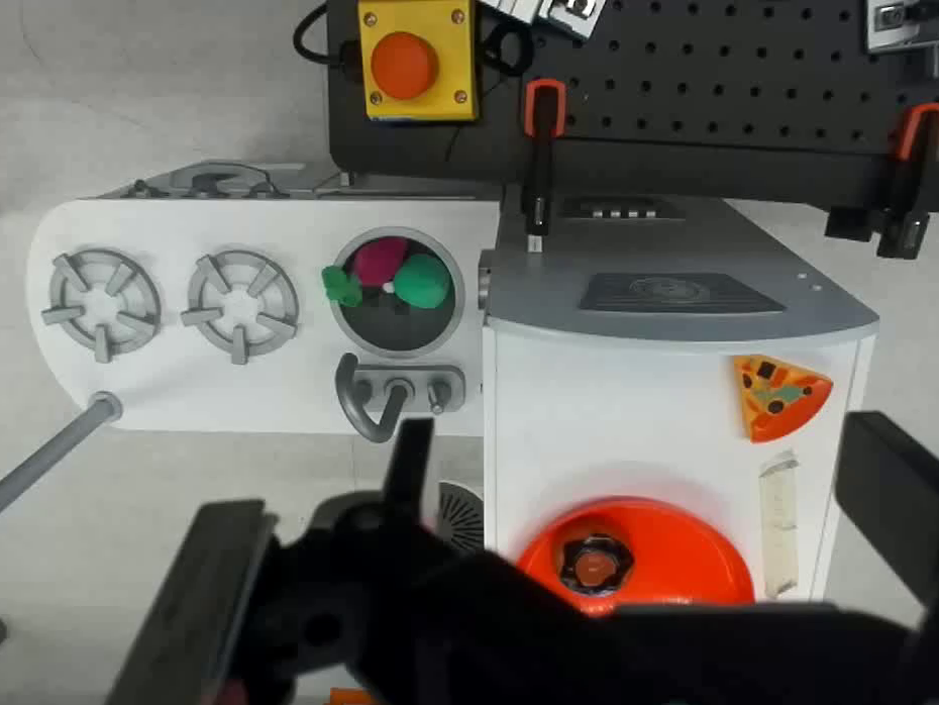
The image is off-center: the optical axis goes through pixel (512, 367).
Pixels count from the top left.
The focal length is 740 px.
Prompt: position of the toy pizza slice wrt camera, x forward, y left, z up, units millimeters?
Response: (487, -182, -18)

